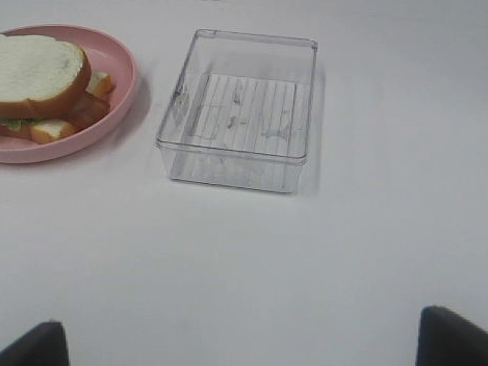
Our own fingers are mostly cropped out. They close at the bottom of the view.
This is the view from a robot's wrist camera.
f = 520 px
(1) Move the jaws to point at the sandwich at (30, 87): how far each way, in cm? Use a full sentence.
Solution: To center the sandwich at (30, 87) on the tool axis, the gripper moves 18 centimeters to the left and 1 centimeter up.
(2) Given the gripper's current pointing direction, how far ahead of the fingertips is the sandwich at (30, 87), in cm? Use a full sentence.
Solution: Looking down the gripper's axis, the fingertips are behind the sandwich at (30, 87) by 39 centimeters.
